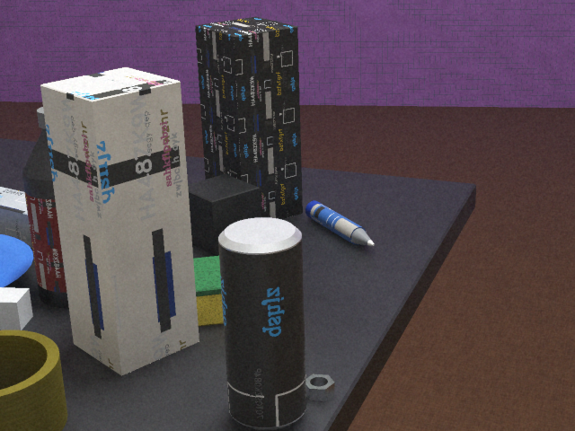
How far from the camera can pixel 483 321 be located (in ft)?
7.335

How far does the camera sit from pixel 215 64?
3.050ft

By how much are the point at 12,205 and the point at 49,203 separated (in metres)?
0.185

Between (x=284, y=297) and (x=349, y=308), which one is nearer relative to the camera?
(x=284, y=297)

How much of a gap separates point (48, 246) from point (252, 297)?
26.6cm

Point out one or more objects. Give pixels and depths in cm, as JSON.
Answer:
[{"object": "can", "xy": [263, 321], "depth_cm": 59.8}, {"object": "nut", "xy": [320, 388], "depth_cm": 65.9}]

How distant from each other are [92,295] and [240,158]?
0.275 meters

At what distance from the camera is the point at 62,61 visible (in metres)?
4.206

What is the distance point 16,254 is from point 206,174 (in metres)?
0.219

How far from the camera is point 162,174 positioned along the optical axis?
26.75 inches

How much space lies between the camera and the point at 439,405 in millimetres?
1911

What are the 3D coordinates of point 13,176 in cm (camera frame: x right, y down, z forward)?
(-32.6, -4.7, 113.8)

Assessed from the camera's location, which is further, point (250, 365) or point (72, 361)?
point (72, 361)

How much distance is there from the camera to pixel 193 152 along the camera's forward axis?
3526 mm

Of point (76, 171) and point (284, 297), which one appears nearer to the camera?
point (284, 297)

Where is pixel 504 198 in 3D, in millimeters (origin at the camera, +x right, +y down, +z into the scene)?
(677, -52, 2977)

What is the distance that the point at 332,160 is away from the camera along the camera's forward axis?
338.7 cm

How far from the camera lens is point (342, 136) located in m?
3.648
